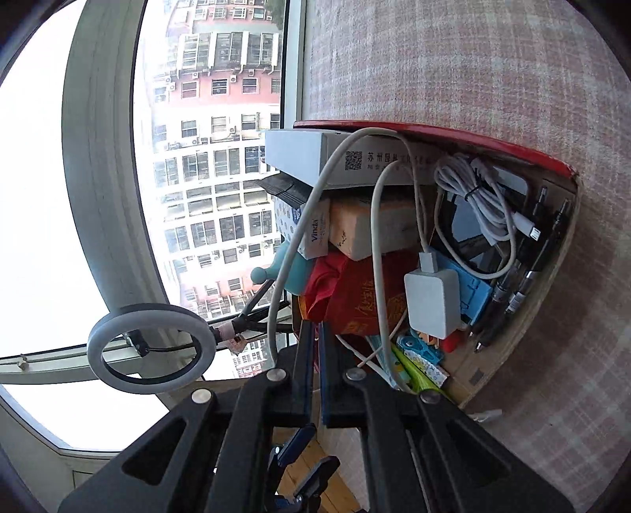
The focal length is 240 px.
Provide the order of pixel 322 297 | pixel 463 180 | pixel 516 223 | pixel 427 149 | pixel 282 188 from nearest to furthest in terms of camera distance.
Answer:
pixel 516 223
pixel 463 180
pixel 427 149
pixel 282 188
pixel 322 297

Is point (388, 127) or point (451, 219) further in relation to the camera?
point (451, 219)

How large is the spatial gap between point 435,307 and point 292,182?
0.18m

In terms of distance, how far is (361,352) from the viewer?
0.34 metres

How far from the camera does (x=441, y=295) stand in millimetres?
190

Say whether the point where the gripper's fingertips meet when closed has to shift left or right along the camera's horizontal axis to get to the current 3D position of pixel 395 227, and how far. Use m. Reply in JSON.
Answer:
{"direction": "right", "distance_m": 0.073}

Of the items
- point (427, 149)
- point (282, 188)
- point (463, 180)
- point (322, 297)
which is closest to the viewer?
point (463, 180)

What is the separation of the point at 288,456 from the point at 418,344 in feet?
0.64

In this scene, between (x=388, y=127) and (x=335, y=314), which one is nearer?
(x=388, y=127)

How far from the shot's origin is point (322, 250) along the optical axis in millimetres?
240

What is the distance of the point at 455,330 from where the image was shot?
210 mm

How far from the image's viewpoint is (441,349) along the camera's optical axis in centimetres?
23.6

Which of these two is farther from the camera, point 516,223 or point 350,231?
point 350,231

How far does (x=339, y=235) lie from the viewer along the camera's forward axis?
225 mm

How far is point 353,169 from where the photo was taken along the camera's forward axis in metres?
0.17

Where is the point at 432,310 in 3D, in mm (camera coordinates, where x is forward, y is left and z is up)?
(202, -106, -45)

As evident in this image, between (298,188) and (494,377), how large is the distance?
10.71 inches

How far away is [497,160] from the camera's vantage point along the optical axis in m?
0.13

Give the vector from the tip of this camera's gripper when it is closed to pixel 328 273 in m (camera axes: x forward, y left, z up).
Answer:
(0.111, -0.011, 0.026)

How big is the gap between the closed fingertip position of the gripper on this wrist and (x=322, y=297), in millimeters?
120

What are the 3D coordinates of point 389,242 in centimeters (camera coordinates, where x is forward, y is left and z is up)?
(22.5, -6.9, 1.9)

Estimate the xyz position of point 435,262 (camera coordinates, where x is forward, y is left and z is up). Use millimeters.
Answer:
(195, -104, 0)

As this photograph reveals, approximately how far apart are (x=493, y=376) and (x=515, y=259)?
12.5cm

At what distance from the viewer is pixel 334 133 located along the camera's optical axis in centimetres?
14.8

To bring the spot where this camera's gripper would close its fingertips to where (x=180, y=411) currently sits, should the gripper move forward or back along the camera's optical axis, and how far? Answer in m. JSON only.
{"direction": "back", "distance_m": 0.074}

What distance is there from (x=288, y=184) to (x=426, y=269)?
0.15 metres

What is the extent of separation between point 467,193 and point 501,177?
33 mm
